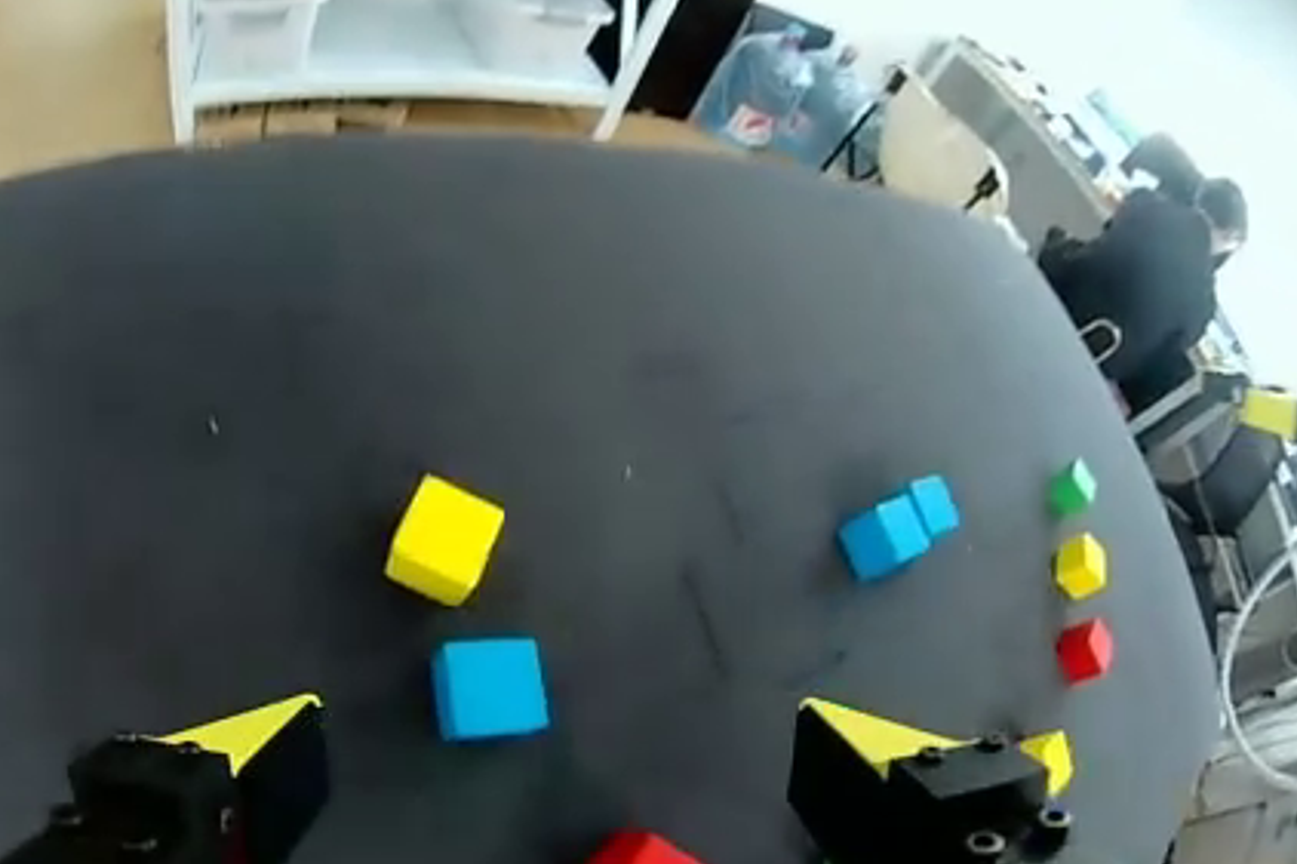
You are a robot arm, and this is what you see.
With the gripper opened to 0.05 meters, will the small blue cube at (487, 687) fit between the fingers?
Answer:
Yep.
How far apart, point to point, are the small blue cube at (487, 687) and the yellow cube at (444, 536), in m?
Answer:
0.051 meters.
